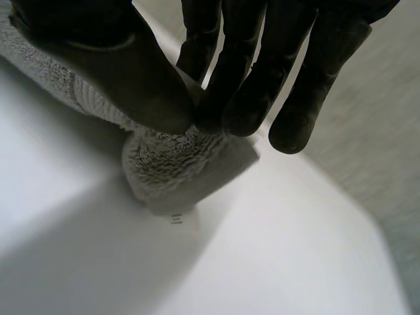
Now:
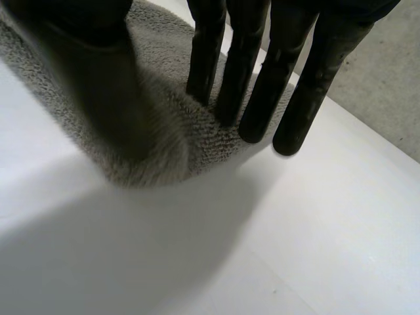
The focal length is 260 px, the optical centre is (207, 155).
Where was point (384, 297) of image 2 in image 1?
[194, 290]
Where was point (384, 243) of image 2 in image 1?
[224, 240]
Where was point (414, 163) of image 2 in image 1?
[307, 164]
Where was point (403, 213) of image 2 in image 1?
[264, 211]
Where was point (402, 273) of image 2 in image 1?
[228, 267]
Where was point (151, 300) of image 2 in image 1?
out of view
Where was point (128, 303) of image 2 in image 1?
out of view
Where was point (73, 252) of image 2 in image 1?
out of view
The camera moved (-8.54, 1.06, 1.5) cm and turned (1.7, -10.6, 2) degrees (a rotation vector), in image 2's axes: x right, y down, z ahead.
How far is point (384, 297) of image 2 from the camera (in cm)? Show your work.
Same point in image 1: (194, 290)
Lens distortion: small
Without the rotation = (194, 290) rotated by (-1.7, 10.6, -2) degrees = (248, 301)
Parallax in x = 248 - 384 = -136 px
Pixels from centre = 248 - 207 = 41 px
Depth = (focal length * move right - pixels from centre * move ahead) / parallax = (260 * (-8.54) - 41 * 1.5) / (-136) = (-2220.4 - 61.5) / (-136) = -2281.9 / (-136) = 16.8 cm
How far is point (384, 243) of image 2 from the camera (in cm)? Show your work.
Same point in image 1: (224, 240)
Lens distortion: small
Without the rotation = (224, 240) rotated by (-1.7, 10.6, -2) degrees = (277, 250)
Parallax in x = 277 - 384 = -107 px
Pixels from centre = 277 - 207 = 70 px
Depth = (focal length * move right - pixels from centre * move ahead) / parallax = (260 * (-8.54) - 70 * 1.5) / (-107) = (-2220.4 - 105) / (-107) = -2325.4 / (-107) = 21.7 cm
